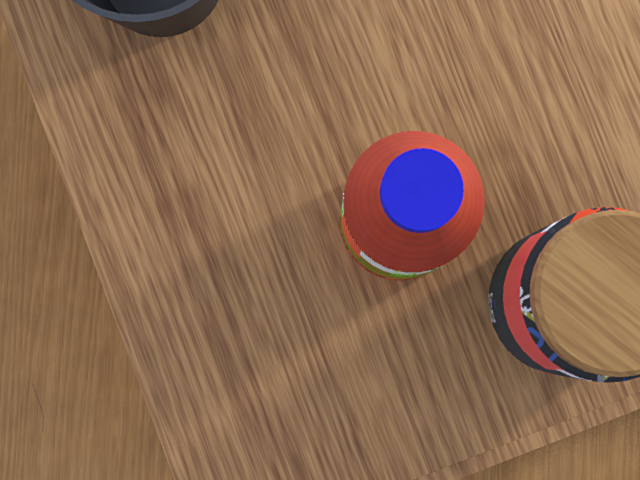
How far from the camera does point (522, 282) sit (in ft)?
1.702

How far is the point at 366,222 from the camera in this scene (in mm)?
516

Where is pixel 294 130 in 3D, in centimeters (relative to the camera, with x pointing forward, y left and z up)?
(62.7, 1.2, 5.1)

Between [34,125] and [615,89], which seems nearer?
[615,89]

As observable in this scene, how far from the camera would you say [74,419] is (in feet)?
2.995

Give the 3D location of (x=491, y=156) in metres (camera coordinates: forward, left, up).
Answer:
(0.626, -0.080, 0.039)

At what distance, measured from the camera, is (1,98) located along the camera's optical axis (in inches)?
36.55

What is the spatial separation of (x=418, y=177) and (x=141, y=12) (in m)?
0.202

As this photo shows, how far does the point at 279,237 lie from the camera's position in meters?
0.623

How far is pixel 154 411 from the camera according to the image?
0.617m

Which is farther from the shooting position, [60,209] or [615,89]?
[60,209]

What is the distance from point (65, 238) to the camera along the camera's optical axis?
3.024 ft

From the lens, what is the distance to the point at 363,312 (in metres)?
0.621

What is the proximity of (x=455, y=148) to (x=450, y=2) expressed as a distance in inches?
5.10

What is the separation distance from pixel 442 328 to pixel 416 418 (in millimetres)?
43

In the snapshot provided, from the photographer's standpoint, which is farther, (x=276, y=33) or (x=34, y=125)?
(x=34, y=125)

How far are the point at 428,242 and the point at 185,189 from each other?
0.515ft
